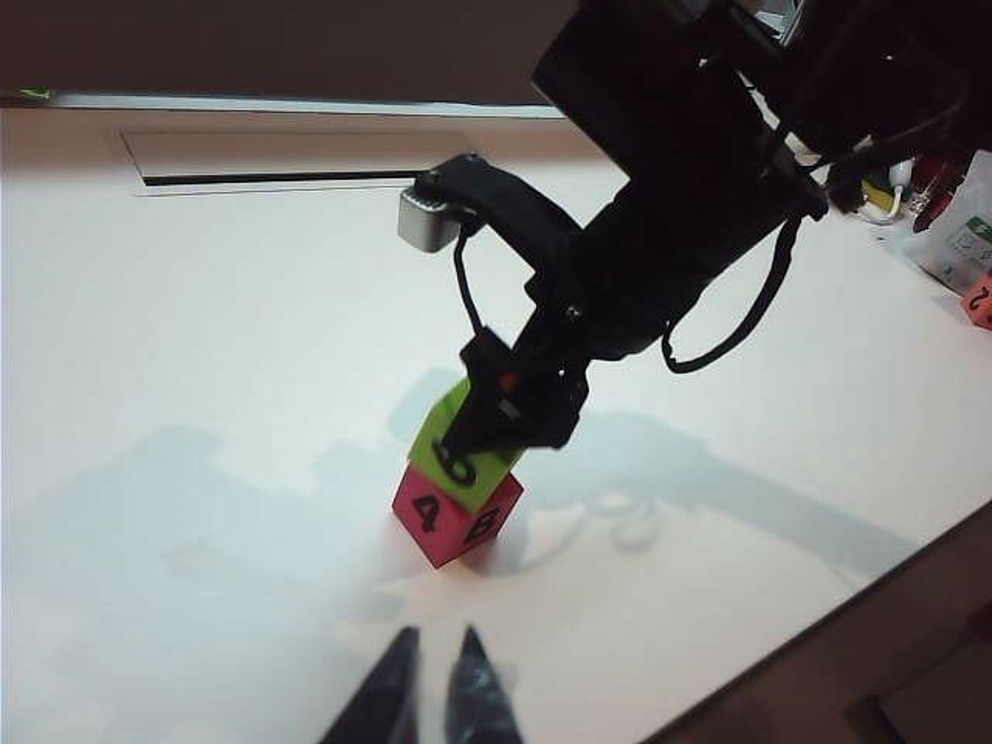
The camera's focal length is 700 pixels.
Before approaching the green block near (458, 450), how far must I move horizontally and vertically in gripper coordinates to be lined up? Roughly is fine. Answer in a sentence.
Move 0.02 m to the left and 0.13 m down.

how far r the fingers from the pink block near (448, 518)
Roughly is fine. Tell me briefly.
0.30 m.

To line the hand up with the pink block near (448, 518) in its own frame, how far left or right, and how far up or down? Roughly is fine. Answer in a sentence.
To center the pink block near (448, 518) on the tool axis, the gripper moves 0.03 m to the left and 0.18 m down.

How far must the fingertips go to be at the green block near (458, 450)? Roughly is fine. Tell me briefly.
Close to 0.27 m.

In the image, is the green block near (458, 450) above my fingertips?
Yes.

